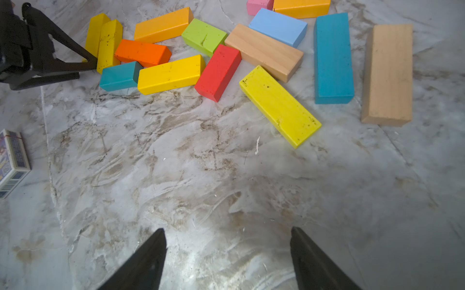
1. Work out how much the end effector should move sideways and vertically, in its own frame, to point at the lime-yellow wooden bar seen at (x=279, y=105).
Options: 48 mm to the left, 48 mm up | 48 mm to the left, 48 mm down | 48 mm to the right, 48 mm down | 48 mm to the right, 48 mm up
48 mm to the right, 48 mm up
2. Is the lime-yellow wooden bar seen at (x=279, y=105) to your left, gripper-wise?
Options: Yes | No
No
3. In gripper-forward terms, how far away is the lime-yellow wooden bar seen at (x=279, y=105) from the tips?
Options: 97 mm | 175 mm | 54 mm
97 mm
